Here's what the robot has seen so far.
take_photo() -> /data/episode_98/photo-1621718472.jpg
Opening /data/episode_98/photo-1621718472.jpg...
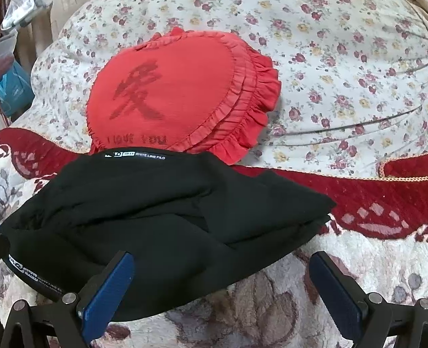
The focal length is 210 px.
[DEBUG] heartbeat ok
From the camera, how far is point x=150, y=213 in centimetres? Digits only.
24.1
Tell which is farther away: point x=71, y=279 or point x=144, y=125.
point x=144, y=125
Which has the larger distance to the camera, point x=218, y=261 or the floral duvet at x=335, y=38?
floral duvet at x=335, y=38
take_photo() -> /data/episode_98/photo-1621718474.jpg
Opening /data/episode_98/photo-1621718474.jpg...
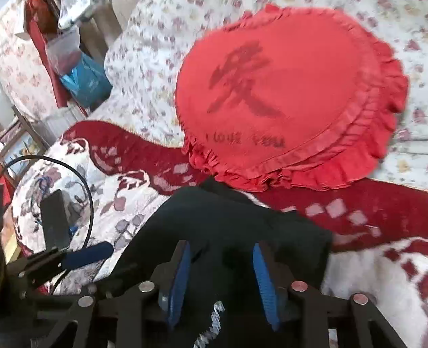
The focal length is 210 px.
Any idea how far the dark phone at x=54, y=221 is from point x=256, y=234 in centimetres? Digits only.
44.7
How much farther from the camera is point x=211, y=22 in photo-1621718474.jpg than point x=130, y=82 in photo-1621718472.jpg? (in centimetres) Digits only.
7.0
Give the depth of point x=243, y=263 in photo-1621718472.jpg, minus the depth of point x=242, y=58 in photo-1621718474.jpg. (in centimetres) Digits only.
-11.2
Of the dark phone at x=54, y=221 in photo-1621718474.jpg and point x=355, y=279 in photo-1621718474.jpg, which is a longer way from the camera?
dark phone at x=54, y=221 in photo-1621718474.jpg
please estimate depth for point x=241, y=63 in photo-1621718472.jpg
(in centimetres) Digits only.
32.8
